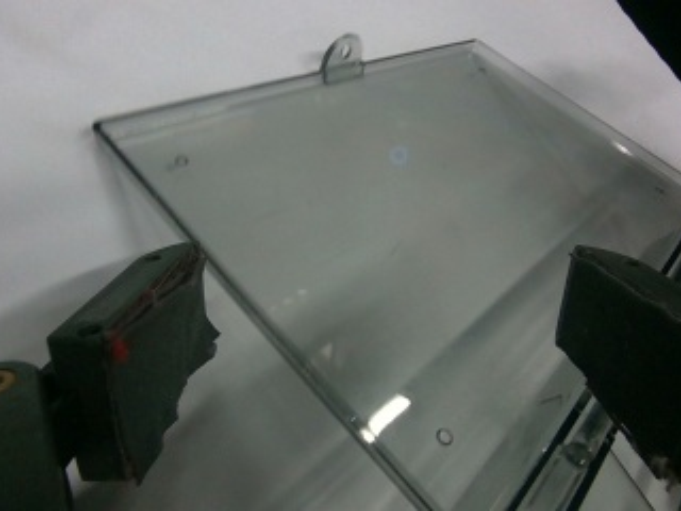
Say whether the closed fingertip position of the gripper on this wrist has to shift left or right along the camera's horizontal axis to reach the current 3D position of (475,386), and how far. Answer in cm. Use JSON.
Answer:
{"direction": "right", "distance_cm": 2.8}

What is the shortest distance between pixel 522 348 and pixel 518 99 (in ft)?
0.458

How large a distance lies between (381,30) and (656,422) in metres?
0.182

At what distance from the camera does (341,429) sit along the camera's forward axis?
0.109 metres

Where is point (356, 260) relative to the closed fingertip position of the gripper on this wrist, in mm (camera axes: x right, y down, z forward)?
(-5, -6, 20)

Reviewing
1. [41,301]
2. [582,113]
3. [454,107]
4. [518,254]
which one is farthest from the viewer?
[582,113]

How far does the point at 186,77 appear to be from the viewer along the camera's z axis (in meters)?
0.139

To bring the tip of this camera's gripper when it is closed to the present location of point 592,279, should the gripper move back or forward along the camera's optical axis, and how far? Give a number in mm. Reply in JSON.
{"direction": "back", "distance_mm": 34}

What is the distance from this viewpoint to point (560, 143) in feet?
0.750

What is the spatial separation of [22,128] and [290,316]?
0.079m

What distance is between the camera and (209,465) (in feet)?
0.323

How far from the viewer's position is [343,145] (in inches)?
6.19

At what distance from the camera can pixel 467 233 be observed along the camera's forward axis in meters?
0.166

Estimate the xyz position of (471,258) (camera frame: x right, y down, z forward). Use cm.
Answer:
(4.5, 0.1, 16.1)

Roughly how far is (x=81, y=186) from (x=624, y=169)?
0.257 meters

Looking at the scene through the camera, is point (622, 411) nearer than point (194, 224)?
Yes

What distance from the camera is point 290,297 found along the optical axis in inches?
4.88

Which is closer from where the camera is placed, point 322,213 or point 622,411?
point 622,411

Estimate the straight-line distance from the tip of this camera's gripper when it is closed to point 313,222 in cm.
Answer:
3.4

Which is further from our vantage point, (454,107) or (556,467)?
(454,107)

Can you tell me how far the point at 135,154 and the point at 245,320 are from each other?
0.174ft

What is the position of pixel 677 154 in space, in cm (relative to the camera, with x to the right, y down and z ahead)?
(22.2, -6.7, 30.2)

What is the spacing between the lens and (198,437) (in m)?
0.100

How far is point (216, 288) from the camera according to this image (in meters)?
0.108

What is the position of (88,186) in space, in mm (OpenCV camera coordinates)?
(-61, -17, 111)

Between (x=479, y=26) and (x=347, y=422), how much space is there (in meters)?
0.223

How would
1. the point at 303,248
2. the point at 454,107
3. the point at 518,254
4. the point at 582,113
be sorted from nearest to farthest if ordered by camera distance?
the point at 303,248 < the point at 518,254 < the point at 454,107 < the point at 582,113
